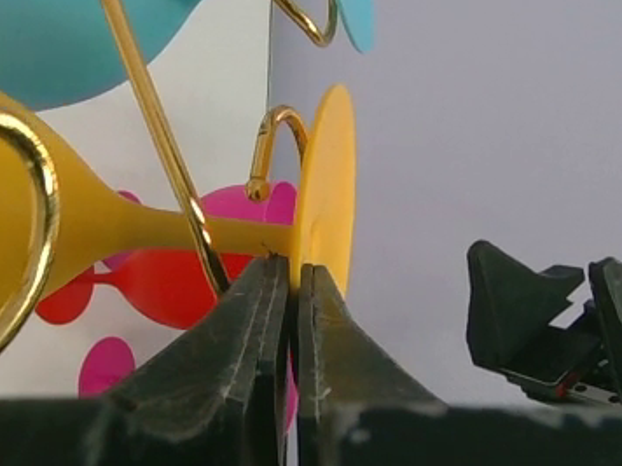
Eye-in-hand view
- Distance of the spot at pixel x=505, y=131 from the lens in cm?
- About 86.8cm.
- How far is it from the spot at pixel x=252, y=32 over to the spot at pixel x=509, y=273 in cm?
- About 57.9cm.
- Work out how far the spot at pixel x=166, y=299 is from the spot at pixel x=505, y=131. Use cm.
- About 54.8cm.
